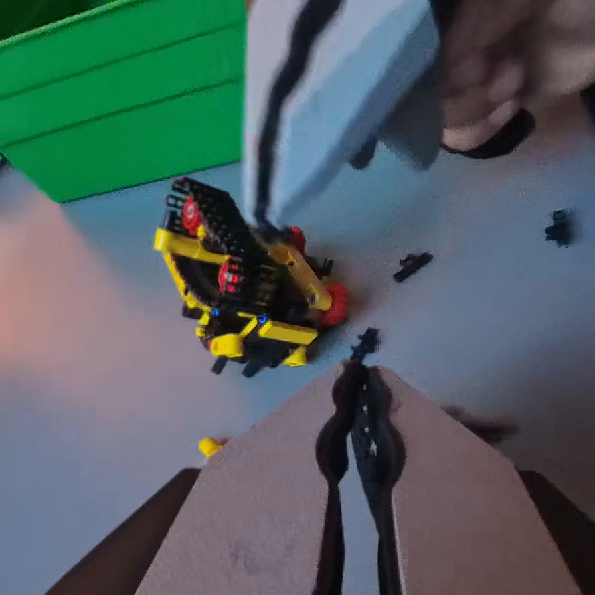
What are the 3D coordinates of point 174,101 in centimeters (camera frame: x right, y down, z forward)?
(-7.0, -10.9, 37.1)

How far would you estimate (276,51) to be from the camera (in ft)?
0.557

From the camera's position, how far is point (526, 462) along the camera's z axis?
0.179 meters

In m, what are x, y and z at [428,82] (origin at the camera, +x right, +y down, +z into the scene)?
(0.041, -0.062, 0.180)

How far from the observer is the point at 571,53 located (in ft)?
0.742

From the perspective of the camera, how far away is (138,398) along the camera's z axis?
27.8 centimetres

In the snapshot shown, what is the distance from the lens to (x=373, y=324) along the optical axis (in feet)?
0.831

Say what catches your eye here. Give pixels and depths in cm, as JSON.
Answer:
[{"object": "green bin", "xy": [111, 56], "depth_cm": 35.4}, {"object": "grey table", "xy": [0, 473], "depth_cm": 27.6}]

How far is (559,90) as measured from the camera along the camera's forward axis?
0.236 m

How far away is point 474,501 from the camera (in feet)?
0.262

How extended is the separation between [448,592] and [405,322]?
187mm

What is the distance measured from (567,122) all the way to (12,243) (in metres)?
0.379

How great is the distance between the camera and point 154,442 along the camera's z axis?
0.830ft
